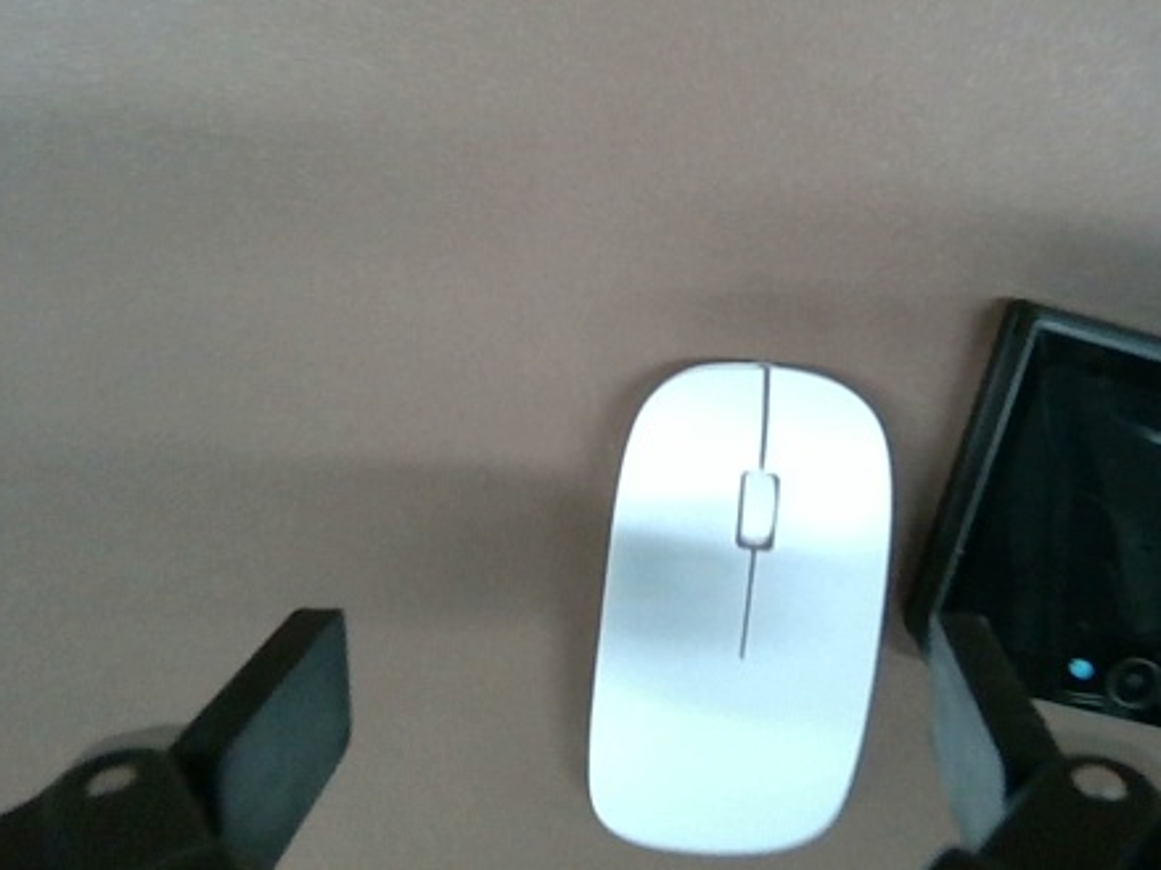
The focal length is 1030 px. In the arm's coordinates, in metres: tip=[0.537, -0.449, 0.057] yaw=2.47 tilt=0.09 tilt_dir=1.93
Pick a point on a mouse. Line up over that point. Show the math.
Mouse: pixel (747, 604)
Where the gripper would land: (637, 578)
Gap right in the image: about 0.021 m
Gap up in the image: about -0.006 m
Image right, in the arm's axes = (cos(yaw), sin(yaw)) = (cos(2.47), sin(2.47)) = (-0.783, 0.622)
Image up, in the arm's axes = (-sin(yaw), cos(yaw)) = (-0.622, -0.783)
Move = gap right * image right + gap up * image up = 0.021 * (-0.783, 0.622) + (-0.006) * (-0.622, -0.783) = (-0.013, 0.018) m
Target = tip + move = (0.537, -0.449) + (-0.013, 0.018) = (0.524, -0.431) m
Distance to move = sqrt((-0.013)^2 + 0.018^2) = 0.022 m
Lined up already (within 0.02 m)? 0.022 >= 0.02, so no
